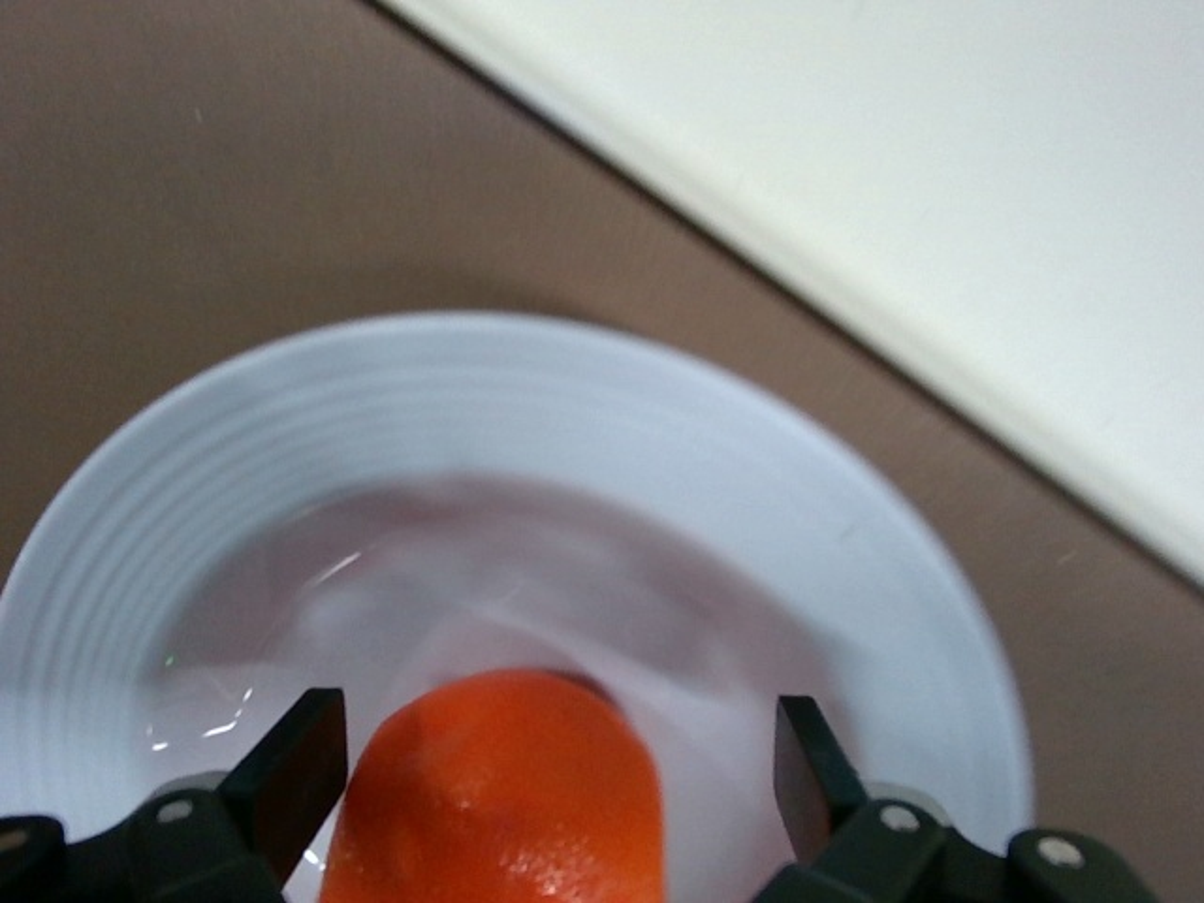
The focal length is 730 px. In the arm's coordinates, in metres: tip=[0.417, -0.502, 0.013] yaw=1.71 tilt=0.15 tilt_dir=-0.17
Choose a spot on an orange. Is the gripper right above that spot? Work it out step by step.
Orange: at (499, 789)
Spot straight below the gripper: (562, 735)
Gap right in the image ≈ -0.008 m
Gap up in the image ≈ 0.011 m (as if seen from straight overhead; perspective puts the point's pixel below the landing spot)
Image right, in the arm's axes = (cos(yaw), sin(yaw)) = (cos(1.71), sin(1.71)) = (-0.139, 0.990)
Image up, in the arm's axes = (-sin(yaw), cos(yaw)) = (-0.990, -0.139)
Move = gap right · image right + gap up · image up = -0.008 · (-0.139, 0.990) + 0.011 · (-0.990, -0.139) = (-0.010, -0.009) m
Target = tip + move = (0.417, -0.502) + (-0.010, -0.009) = (0.407, -0.511) m
Length of the move = √((-0.010)² + (-0.009)²) = 0.013 m
Lined up (within 0.02 m)? 0.013 < 0.02, so yes
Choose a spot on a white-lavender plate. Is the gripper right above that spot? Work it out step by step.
White-lavender plate: at (565, 403)
Spot straight below the gripper: (562, 735)
Gap right in the image ≈ 0.005 m
Gap up in the image ≈ 0.077 m
Image right, in the arm's axes = (cos(yaw), sin(yaw)) = (cos(1.71), sin(1.71)) = (-0.139, 0.990)
Image up, in the arm's axes = (-sin(yaw), cos(yaw)) = (-0.990, -0.139)
Move = gap right · image right + gap up · image up = 0.005 · (-0.139, 0.990) + 0.077 · (-0.990, -0.139) = (-0.077, -0.006) m
Target = tip + move = (0.417, -0.502) + (-0.077, -0.006) = (0.340, -0.508) m
Length of the move = √((-0.077)² + (-0.006)²) = 0.077 m
Lined up (within 0.02 m)? 0.077 ≥ 0.02, so no
